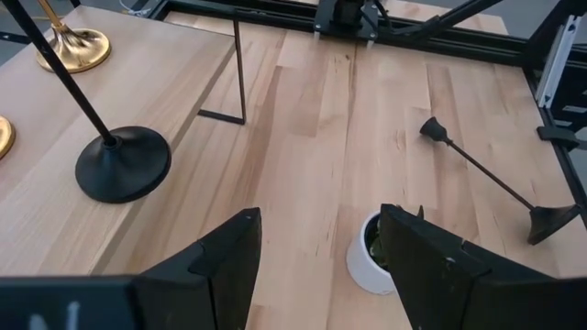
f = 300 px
The gold holder located at <80, 45> lies to the gripper's left.
Aligning the claw with the small white pot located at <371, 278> in the gripper's frame takes seven centimetres to the right and fifteen centimetres down.
In the plane perpendicular to the gripper's axis, the tool must move to align with the wooden board located at <148, 87> by fifteen centimetres to the left and three centimetres up.
